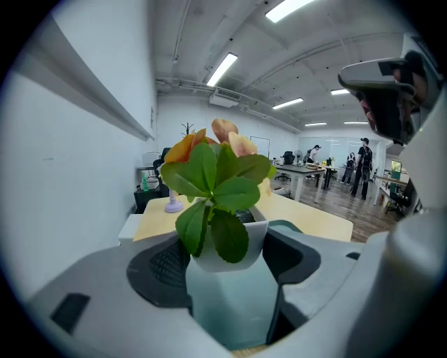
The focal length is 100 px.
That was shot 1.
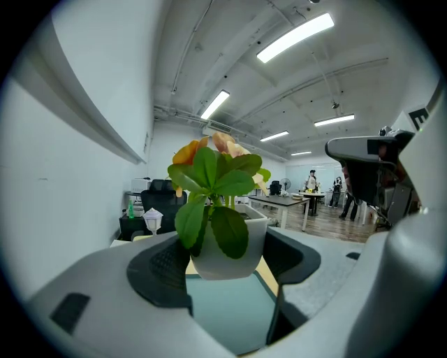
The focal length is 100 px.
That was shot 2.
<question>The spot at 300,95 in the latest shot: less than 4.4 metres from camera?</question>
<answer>Yes</answer>
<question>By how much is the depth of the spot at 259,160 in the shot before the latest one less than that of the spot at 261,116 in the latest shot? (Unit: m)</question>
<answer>3.74</answer>
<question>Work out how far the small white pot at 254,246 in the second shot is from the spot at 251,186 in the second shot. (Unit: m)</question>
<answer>0.06</answer>
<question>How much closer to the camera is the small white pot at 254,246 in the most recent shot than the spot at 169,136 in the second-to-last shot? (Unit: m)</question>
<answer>3.21</answer>
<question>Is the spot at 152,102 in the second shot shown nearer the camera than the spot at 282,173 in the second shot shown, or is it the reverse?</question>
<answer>spot at 152,102 in the second shot shown</answer>
